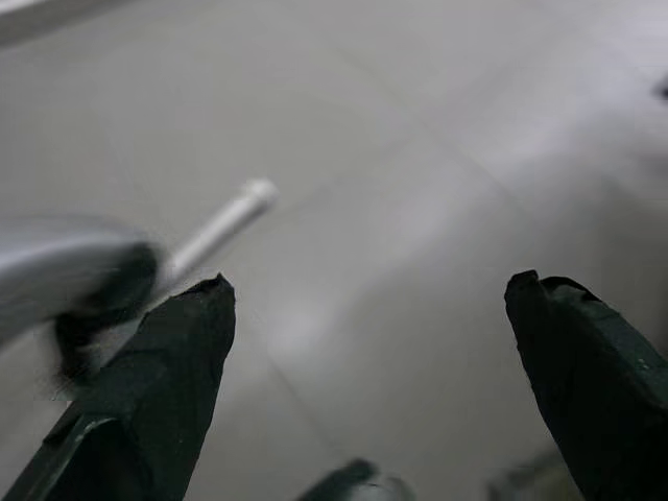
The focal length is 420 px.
Question: How far apart, point to point, are the spot at pixel column 612, row 208 and the spot at pixel column 266, row 203? (Unit: millimeters) Return JSON.
Answer: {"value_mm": 681}

Question: How far apart, point to point, are the spot at pixel column 45, row 273 and the spot at pixel column 139, row 112? (Unit: millimeters) Return JSON.
Answer: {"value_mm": 657}

Question: How far apart, point to point, are the spot at pixel column 569, row 408 and the spot at pixel column 568, row 433? (Unit: millimeters) Return JSON.
Answer: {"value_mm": 5}

Question: Depth reading at the spot at pixel column 568, row 433? (Unit: millimeters) Return JSON.
Answer: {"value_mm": 76}

